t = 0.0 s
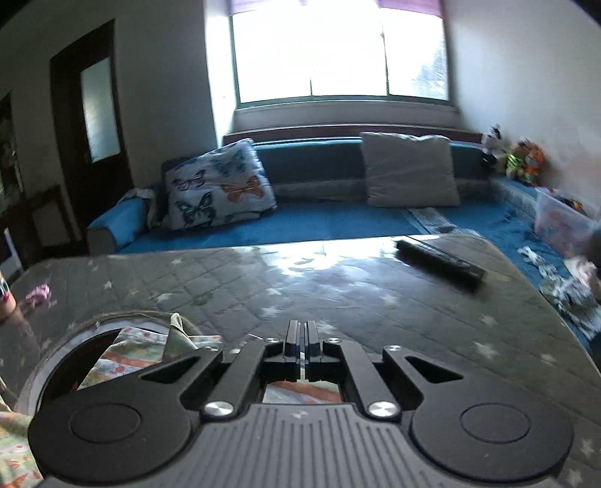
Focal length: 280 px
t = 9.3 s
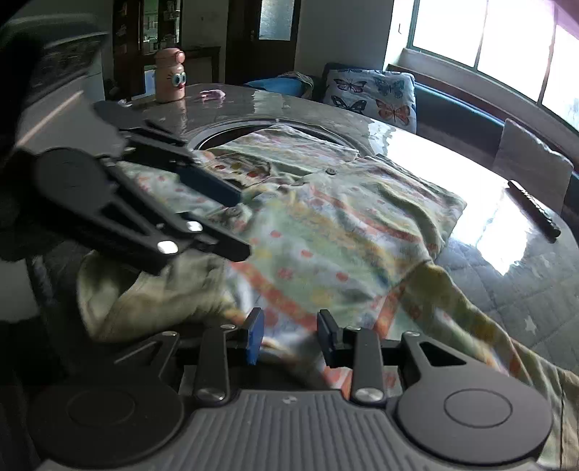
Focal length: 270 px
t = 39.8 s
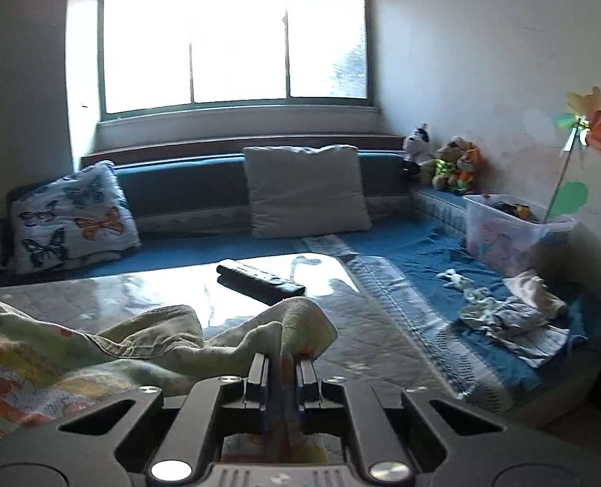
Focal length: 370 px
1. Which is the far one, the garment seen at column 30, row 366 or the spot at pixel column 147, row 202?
spot at pixel column 147, row 202
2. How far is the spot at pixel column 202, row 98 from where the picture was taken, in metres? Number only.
2.54
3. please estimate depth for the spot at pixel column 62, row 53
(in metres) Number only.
1.55
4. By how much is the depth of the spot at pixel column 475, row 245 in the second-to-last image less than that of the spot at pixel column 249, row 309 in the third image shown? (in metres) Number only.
0.23
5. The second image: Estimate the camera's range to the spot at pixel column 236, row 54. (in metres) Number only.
2.27
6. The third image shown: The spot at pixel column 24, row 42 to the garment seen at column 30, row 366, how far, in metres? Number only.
2.24
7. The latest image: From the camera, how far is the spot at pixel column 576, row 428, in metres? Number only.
0.92
